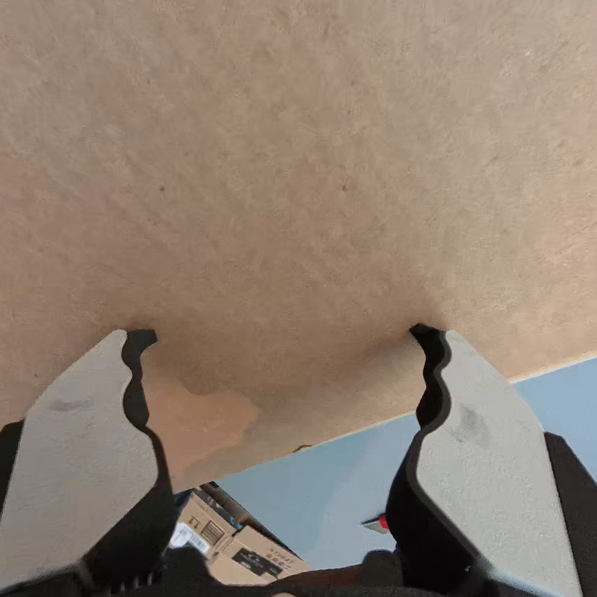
[request] Camera-to-surface at (276,576) range? No need to be exact. Use a full sentence.
[reply] The camera is separated from the surface at (276,576) by 68 cm.
[request] Quick one: the surface at (399,535) or the surface at (155,76), which is farther out from the camera? Use a full sentence.
[reply] Between the surface at (399,535) and the surface at (155,76), the one that lies farther from the camera is the surface at (155,76).
[request] What's the range from the camera to the surface at (542,269)? No need to be exact. Use a full sentence.
[reply] From the viewpoint of this photo, the surface at (542,269) is 12 cm away.
[request] Estimate depth: the surface at (498,273). No need to be exact. Use a full sentence.
[reply] The camera is separated from the surface at (498,273) by 12 cm.
[request] How far into the scene is the surface at (402,65), counting from the camera? No need to be exact. Use a full sentence.
[reply] The picture puts the surface at (402,65) at a depth of 9 cm.
[request] Can you tell how far the surface at (303,547) is from the camera? No need to be exact. Use a full sentence.
[reply] The surface at (303,547) sits 34 cm from the camera.
[request] distance from the surface at (276,576) to the surface at (303,547)? No need to be exact. Use a full sentence.
[reply] The straight-line distance between the surface at (276,576) and the surface at (303,547) is 46 cm.
